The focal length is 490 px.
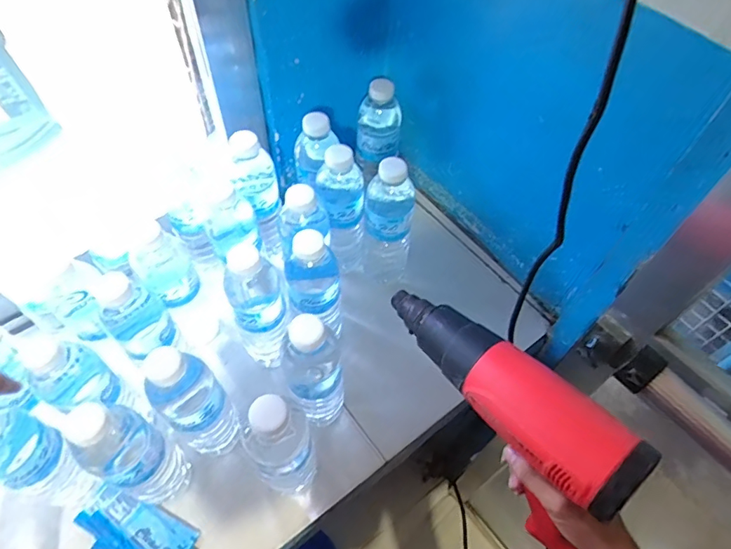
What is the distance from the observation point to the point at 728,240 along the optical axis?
508 millimetres

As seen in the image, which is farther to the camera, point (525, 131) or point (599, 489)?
point (525, 131)

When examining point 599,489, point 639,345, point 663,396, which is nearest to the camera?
point 599,489

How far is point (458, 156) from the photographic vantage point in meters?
0.698

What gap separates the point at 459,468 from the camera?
53.15 inches

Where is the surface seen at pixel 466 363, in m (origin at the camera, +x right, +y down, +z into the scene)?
(0.093, 0.082, 0.452)

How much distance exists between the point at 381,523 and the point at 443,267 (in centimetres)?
86.8

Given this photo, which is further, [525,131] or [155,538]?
[525,131]

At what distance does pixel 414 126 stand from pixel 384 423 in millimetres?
422

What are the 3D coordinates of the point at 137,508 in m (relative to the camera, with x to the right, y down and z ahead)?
(-0.245, 0.252, 0.529)

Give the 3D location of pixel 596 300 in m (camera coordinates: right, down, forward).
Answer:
(0.266, 0.029, 0.564)

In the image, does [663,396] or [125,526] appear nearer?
[663,396]

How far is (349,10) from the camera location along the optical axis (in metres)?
0.611

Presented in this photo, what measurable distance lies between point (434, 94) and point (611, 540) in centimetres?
53.2

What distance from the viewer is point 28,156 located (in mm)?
508

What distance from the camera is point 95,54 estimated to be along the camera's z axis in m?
0.497

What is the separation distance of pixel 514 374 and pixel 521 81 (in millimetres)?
316

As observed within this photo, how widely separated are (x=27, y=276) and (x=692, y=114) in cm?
65.2

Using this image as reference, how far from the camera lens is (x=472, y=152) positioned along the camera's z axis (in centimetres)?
67.0

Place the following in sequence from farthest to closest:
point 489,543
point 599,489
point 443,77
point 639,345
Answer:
point 489,543 > point 443,77 > point 639,345 > point 599,489

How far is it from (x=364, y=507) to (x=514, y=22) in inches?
46.54

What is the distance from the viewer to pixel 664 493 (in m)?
1.400

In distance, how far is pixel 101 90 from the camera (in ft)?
1.697
